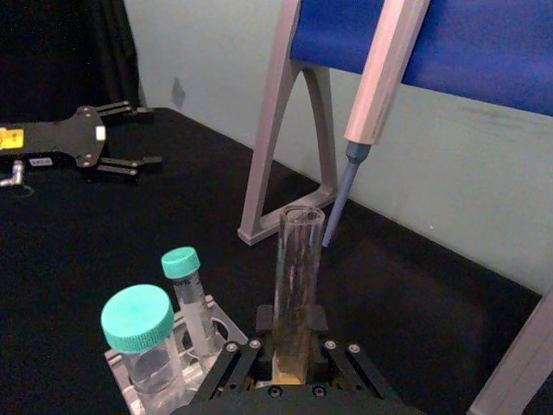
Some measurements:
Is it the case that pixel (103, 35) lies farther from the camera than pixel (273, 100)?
yes

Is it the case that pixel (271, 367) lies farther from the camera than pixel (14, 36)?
no

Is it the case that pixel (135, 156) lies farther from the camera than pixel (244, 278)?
yes

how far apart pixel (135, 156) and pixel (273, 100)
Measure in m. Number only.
0.376

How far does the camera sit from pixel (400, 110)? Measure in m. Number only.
0.393

